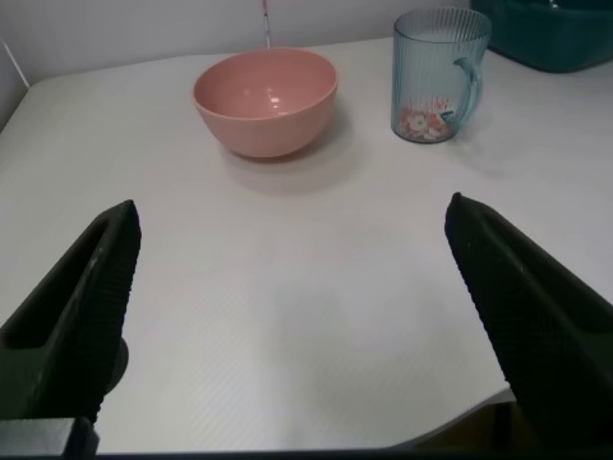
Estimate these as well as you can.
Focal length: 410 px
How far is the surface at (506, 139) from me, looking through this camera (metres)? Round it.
0.56m.
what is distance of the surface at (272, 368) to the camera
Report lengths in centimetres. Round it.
33cm.
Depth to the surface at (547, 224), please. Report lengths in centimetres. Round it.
44cm.
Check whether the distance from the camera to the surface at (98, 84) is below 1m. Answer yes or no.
Yes.
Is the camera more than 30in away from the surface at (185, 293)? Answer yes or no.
No.
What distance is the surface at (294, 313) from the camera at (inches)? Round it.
15in.
